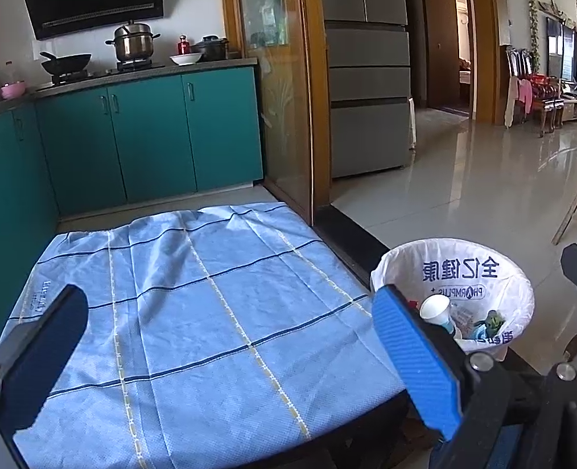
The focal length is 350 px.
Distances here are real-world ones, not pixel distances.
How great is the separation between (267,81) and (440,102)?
4008mm

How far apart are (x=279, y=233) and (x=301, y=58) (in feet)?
3.46

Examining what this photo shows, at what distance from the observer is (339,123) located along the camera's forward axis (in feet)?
6.74

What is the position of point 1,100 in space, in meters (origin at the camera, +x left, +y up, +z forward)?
(1.377, 0.623, 1.177)

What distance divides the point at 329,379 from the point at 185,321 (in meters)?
0.21

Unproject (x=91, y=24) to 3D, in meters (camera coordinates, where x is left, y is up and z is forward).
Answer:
(1.238, 1.341, 1.692)

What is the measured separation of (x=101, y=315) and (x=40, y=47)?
223.3 centimetres

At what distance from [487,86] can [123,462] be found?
15.603ft

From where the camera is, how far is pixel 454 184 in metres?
2.15

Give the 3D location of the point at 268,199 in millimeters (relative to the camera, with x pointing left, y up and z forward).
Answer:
(114, 206, 2035)

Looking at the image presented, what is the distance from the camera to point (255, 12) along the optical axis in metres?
1.71

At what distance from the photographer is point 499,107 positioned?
363.9cm

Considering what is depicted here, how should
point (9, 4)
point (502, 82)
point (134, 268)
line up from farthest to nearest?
point (502, 82) > point (9, 4) > point (134, 268)

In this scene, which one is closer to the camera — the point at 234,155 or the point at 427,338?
the point at 427,338

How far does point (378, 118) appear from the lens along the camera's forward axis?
2153 millimetres

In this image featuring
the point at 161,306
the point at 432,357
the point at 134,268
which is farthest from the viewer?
the point at 134,268

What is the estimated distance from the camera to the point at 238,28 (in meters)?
2.04

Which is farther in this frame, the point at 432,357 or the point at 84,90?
the point at 84,90

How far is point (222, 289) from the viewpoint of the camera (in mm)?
518

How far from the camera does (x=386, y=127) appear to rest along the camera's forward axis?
2217 mm

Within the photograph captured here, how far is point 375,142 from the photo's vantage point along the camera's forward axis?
7.308 feet

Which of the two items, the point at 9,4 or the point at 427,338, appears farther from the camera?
the point at 9,4

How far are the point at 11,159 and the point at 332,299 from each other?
1395 mm
